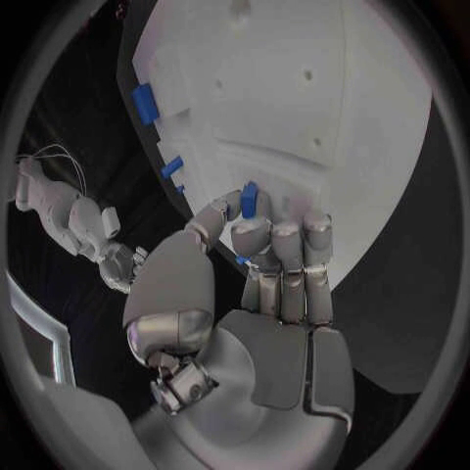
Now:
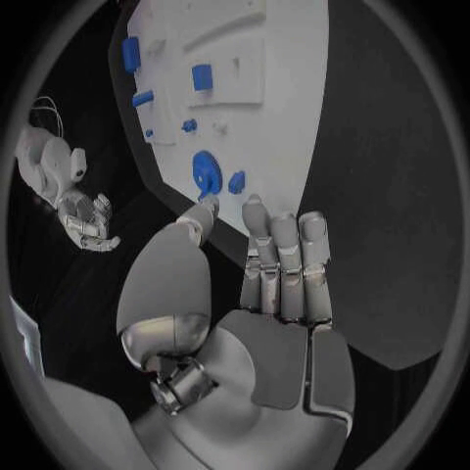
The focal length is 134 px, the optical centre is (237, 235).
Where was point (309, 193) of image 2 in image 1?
[333, 293]
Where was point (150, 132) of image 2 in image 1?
[182, 187]
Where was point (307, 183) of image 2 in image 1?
[332, 289]
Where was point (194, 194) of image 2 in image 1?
[229, 244]
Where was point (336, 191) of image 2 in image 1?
[352, 300]
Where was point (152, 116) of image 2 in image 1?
[181, 174]
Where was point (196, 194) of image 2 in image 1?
[231, 245]
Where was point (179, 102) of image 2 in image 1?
[214, 181]
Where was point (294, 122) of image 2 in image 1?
[330, 261]
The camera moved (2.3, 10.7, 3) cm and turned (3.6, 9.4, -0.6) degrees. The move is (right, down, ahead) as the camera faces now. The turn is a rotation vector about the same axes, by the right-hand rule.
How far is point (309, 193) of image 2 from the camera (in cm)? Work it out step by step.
Match in image 1: (333, 293)
Lens distortion: too large to triangulate
Depth by eye ≈ 12.7 cm
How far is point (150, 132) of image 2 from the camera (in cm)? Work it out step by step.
Match in image 1: (182, 187)
Lens distortion: too large to triangulate
Depth by eye ≈ 21.1 cm
